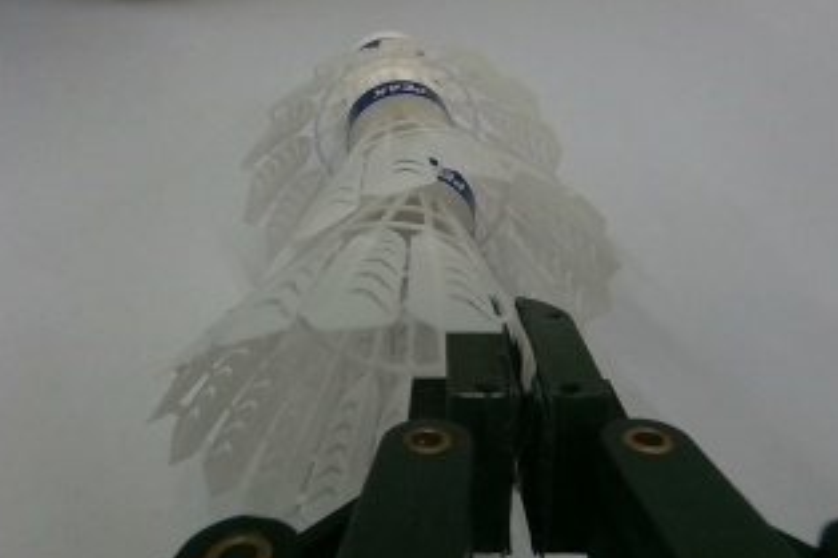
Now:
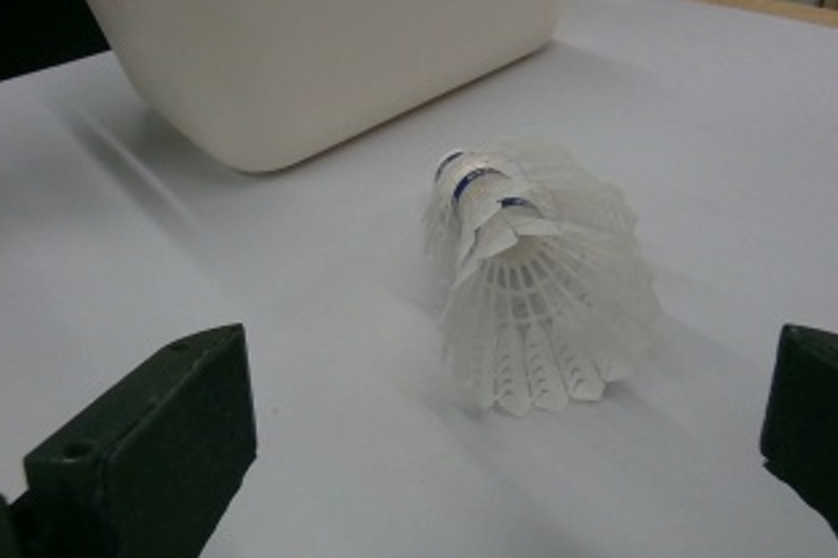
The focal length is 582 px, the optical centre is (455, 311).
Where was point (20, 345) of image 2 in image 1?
out of view
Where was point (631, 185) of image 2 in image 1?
[640, 151]
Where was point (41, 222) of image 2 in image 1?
out of view
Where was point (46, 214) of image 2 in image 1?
out of view
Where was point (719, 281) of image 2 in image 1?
[716, 354]
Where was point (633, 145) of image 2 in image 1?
[665, 87]
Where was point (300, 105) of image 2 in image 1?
out of view
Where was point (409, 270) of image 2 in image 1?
[265, 211]
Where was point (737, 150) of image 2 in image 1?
[809, 135]
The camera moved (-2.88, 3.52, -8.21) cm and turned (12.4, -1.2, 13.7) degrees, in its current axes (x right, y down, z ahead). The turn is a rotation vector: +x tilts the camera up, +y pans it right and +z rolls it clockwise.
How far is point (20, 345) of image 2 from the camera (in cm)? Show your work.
In image 1: out of view, so can't triangulate
Depth ≈ 22.4 cm
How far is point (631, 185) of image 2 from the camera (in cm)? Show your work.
In image 1: (640, 151)
Lens distortion: small
With the camera's turn undone = (640, 151) rotated by (-12.4, 1.2, -13.7) degrees = (618, 240)
Parallax in y = 240 - 185 = 55 px
Pixels from centre = 240 - 311 = -71 px
Depth = (focal length * move down - pixels from centre * move ahead) / parallax = (582 * 3.52 - (-71) * (-8.21)) / 55 = (2048.64 - 582.91) / 55 = 1465.73 / 55 = 26.6 cm
